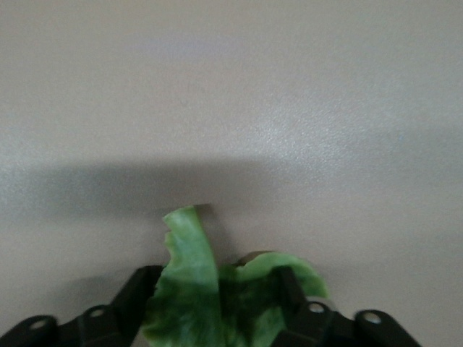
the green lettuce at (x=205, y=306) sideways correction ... left by 0.2 cm
